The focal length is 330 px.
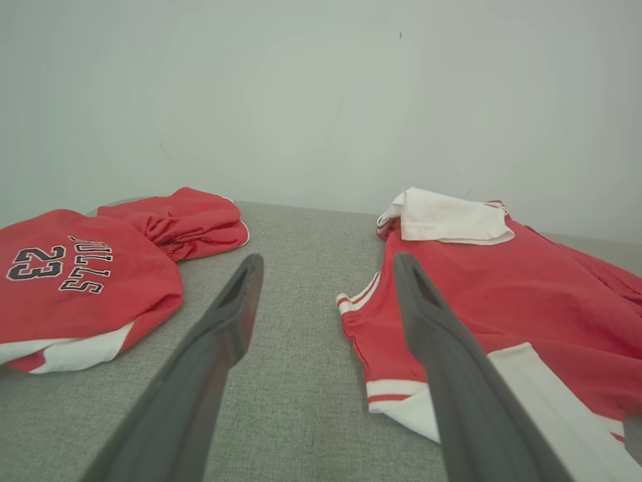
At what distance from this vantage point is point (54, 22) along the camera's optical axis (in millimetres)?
522

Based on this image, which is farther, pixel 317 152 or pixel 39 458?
pixel 317 152

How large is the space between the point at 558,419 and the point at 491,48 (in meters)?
0.552

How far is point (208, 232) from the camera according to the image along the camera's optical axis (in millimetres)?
325

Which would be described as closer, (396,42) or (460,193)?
(396,42)

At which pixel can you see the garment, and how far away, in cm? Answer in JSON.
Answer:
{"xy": [531, 300], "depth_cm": 27.6}

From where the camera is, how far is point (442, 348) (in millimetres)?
71

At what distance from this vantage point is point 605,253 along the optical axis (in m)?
0.420

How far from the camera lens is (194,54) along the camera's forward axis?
1.765 feet

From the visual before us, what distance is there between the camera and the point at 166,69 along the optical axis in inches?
21.59

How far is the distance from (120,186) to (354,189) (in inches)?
18.26

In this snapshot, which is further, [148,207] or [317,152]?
[317,152]

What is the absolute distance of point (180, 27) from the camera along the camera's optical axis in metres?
0.522

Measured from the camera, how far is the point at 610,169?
0.587m

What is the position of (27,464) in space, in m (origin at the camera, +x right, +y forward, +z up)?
(-0.156, 0.156, -0.118)

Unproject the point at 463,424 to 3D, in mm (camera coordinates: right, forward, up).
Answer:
(27, 58, -35)

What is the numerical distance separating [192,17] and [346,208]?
408 mm

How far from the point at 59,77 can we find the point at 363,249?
2.032ft
